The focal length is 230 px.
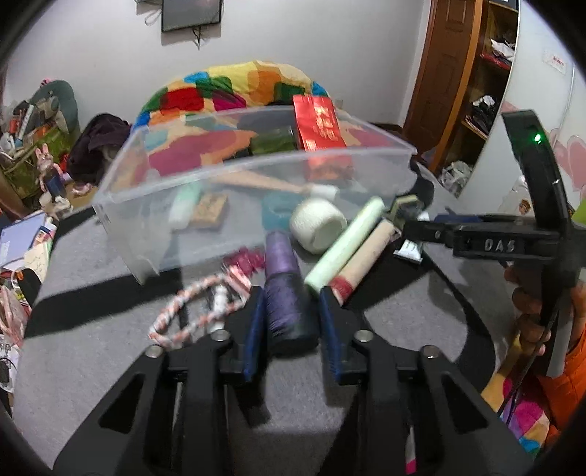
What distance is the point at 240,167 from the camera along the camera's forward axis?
0.12m

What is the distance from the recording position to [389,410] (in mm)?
42

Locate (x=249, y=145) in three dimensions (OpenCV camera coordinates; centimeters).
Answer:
(-5.3, -10.9, 25.0)

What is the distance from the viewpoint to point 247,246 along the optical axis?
173 millimetres

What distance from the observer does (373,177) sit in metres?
0.18

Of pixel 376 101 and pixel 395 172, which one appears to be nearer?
pixel 395 172

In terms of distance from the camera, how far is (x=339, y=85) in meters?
1.65

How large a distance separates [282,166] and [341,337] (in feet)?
0.34

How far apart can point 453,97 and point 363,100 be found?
91.4cm

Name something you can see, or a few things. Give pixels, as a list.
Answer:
- clear bin [256, 165]

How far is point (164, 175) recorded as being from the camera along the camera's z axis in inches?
9.68

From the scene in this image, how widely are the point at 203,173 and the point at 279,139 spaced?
0.15m

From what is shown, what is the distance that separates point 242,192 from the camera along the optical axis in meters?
0.14

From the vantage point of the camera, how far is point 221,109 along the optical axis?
654mm

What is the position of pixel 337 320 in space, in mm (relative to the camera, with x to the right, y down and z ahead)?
(18, 35, 88)

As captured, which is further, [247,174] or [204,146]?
[204,146]

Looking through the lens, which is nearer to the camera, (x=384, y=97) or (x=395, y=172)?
(x=395, y=172)

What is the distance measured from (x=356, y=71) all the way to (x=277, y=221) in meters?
2.12
